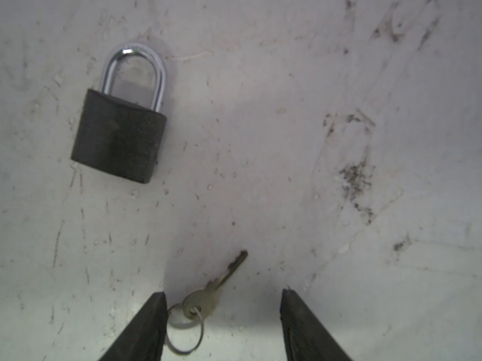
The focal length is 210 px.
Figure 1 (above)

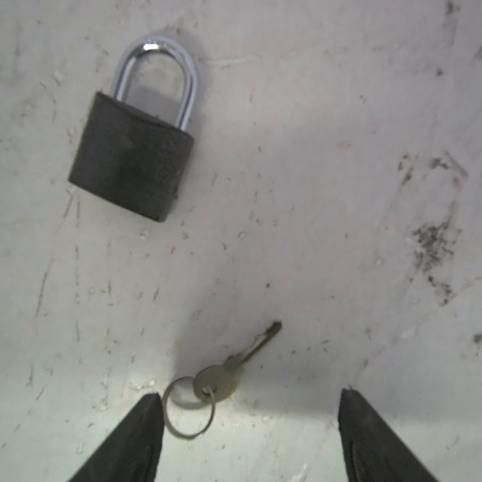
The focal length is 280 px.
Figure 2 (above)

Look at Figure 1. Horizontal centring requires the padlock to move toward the right.
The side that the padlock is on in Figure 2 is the left.
